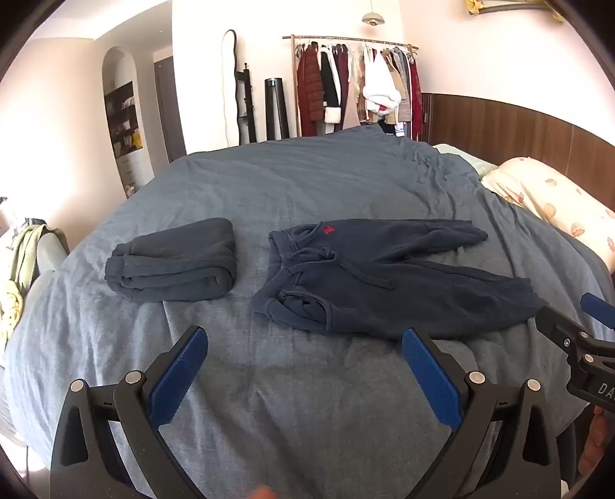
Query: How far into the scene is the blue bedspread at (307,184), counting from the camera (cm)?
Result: 72.7 centimeters.
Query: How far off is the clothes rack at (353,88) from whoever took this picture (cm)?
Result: 128.7 centimeters.
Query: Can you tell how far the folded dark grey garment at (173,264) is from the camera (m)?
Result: 0.328 meters.
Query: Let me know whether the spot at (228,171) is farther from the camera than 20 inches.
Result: Yes.
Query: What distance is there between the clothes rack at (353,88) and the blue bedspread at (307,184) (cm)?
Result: 114.9 centimeters.
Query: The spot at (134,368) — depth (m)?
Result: 0.235 meters.
